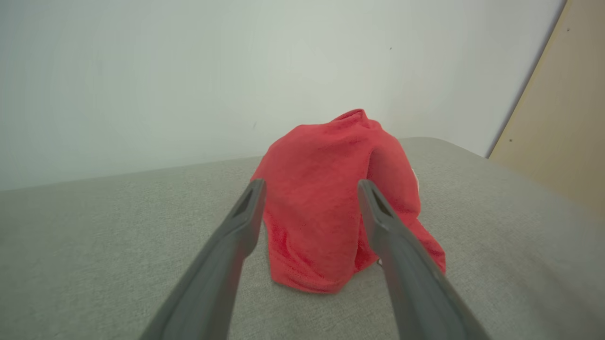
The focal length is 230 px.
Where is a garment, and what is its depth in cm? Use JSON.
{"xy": [337, 152], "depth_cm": 18.7}
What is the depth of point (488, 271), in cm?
24.2
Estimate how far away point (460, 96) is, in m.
0.855
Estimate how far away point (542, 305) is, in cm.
21.8
